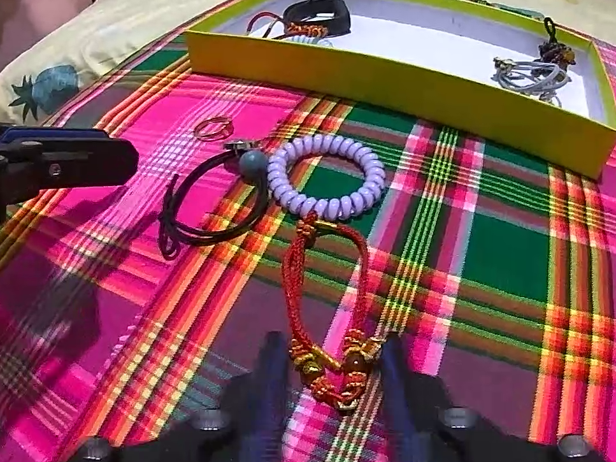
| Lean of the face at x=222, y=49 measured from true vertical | 0 deg |
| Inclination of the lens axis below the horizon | 50 deg |
